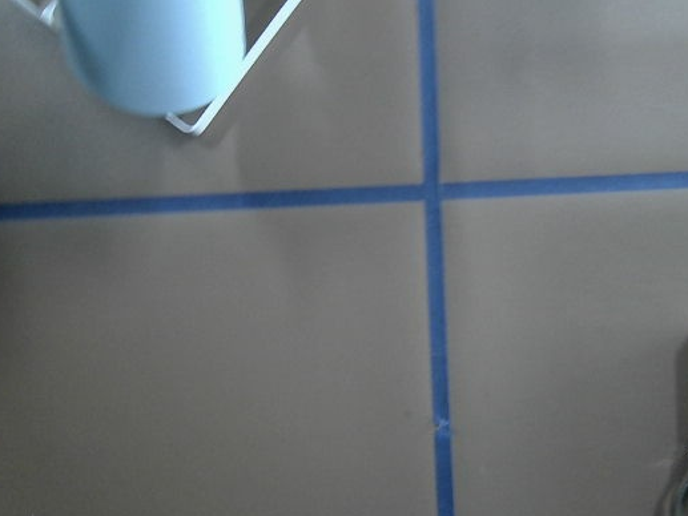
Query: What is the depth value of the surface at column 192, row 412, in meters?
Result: Roughly 0.355 m from the viewpoint.
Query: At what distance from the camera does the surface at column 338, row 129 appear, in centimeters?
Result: About 35.3 cm.
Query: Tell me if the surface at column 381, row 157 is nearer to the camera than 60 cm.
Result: Yep.
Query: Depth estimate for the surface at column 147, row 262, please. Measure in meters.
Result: 0.355 m or so.
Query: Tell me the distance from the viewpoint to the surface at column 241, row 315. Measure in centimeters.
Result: 35.4 cm from the camera.
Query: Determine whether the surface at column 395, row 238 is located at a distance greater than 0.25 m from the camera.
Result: Yep.
